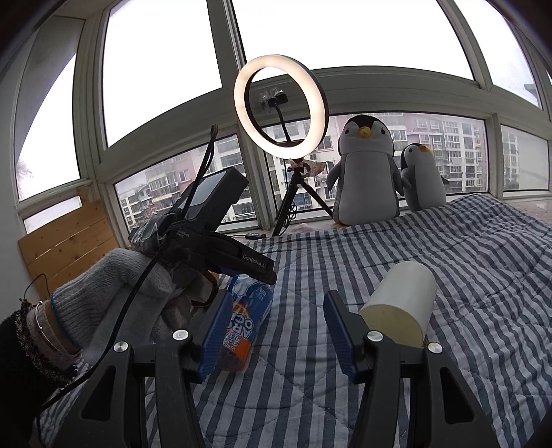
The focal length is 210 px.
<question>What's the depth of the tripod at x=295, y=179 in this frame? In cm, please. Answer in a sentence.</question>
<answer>The tripod at x=295, y=179 is at a depth of 51.4 cm.</answer>
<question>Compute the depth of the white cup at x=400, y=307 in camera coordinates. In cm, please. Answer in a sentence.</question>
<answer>Looking through the camera, the white cup at x=400, y=307 is about 15.2 cm away.</answer>
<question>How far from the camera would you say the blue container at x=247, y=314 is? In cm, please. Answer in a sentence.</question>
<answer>From the look of it, the blue container at x=247, y=314 is 22.6 cm from the camera.</answer>
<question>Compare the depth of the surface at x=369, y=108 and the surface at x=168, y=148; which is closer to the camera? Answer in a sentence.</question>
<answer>Comparing the surface at x=369, y=108 with the surface at x=168, y=148, the nearer to the camera is the surface at x=369, y=108.</answer>
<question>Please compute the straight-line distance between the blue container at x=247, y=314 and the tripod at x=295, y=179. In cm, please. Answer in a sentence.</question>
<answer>As the crow flies, the blue container at x=247, y=314 to the tripod at x=295, y=179 is 37.9 cm.</answer>
